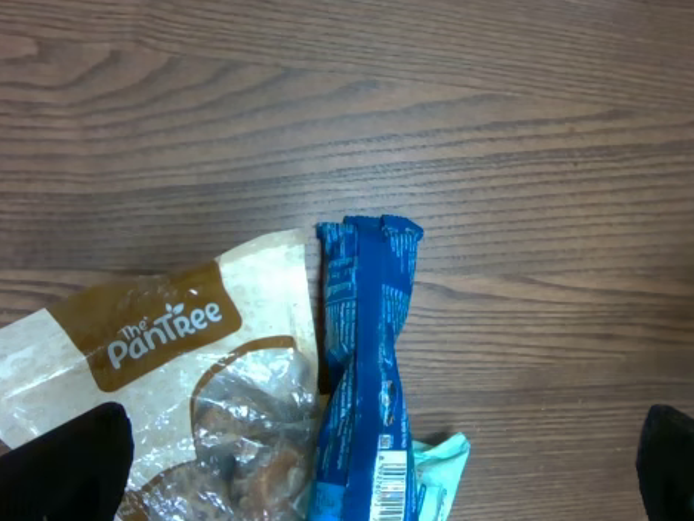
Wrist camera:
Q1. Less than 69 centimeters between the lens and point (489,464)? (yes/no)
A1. Yes.

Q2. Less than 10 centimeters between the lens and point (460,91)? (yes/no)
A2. No.

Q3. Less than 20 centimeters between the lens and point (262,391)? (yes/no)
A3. No.

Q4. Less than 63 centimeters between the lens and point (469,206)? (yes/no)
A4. Yes.

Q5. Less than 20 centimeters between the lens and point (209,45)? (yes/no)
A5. No.

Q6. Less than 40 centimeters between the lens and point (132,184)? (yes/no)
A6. Yes.

